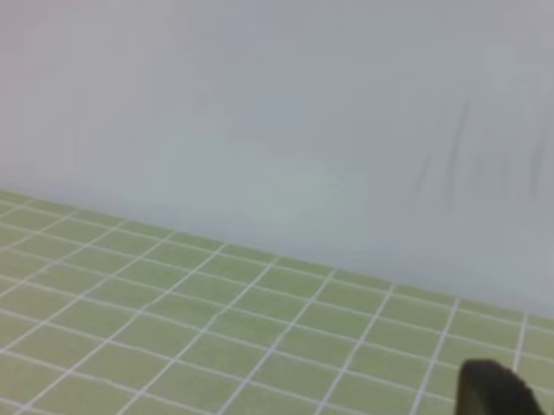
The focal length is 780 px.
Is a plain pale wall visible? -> yes
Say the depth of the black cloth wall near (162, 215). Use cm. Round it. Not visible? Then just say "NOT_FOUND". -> NOT_FOUND
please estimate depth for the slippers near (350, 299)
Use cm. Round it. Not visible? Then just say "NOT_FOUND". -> NOT_FOUND
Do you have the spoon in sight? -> no
